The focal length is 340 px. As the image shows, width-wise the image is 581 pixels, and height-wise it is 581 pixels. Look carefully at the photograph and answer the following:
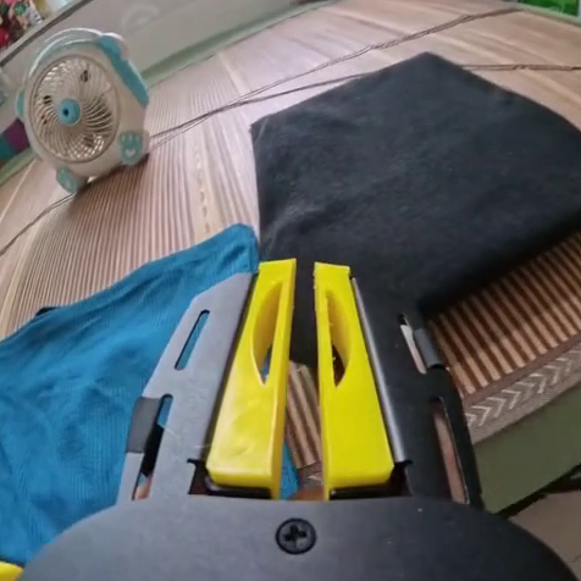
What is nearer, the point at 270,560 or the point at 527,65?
the point at 270,560

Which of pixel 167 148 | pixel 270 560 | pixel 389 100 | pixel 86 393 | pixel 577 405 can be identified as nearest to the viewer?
pixel 270 560

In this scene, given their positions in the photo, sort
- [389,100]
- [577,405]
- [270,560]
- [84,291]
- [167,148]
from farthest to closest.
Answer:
1. [167,148]
2. [84,291]
3. [389,100]
4. [577,405]
5. [270,560]

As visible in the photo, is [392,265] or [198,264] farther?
[198,264]

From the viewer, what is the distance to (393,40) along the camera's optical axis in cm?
62.4

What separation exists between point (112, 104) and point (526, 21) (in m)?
0.950

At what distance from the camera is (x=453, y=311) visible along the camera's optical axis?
0.856 feet

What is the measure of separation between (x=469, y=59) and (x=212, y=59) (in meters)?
0.916

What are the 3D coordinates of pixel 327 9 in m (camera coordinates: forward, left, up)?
(0.995, -0.123, 1.034)

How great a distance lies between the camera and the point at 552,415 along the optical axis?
199mm

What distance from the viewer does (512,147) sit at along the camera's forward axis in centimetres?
27.5

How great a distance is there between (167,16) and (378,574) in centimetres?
183.0

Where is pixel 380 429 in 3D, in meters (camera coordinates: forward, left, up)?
(0.068, -0.019, -0.030)

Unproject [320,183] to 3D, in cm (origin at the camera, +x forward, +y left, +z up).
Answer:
(34.6, -3.1, 11.2)

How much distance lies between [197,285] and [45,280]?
36.8 cm

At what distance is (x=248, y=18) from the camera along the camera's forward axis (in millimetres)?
1292

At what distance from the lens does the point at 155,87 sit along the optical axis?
1083 millimetres

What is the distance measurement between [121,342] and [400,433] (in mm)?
366

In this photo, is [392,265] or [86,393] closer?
[392,265]

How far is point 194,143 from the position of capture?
0.605 m

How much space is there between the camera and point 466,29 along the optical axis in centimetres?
56.2

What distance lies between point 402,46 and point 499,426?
2.395 feet

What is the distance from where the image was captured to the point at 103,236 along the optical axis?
53.2 centimetres
